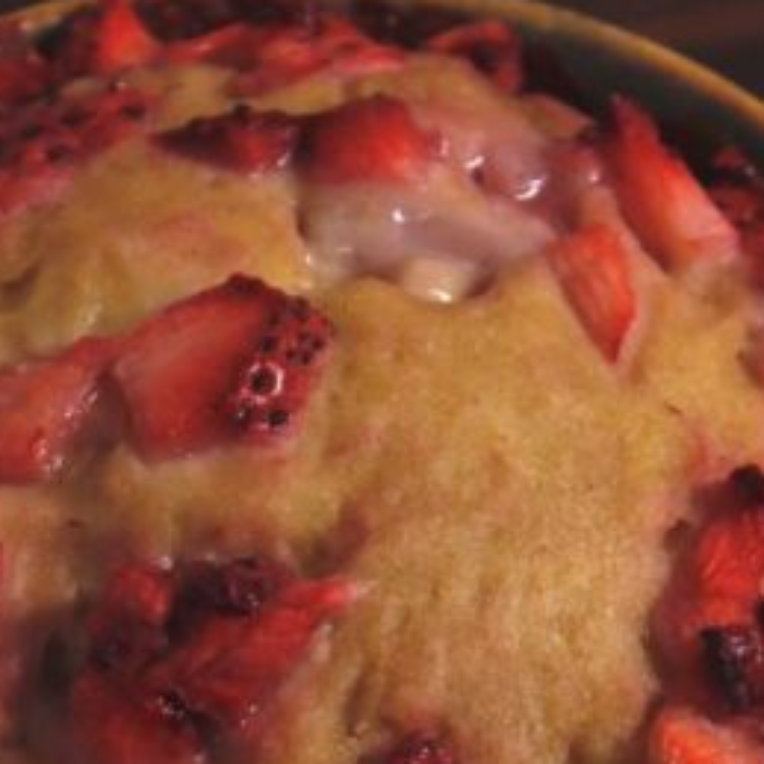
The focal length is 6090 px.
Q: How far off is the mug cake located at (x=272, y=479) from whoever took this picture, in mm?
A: About 370 millimeters.
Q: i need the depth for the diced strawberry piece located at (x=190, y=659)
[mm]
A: Maybe 362 millimeters.
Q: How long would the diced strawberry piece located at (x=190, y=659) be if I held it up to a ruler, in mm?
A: It comes to about 19 millimeters.
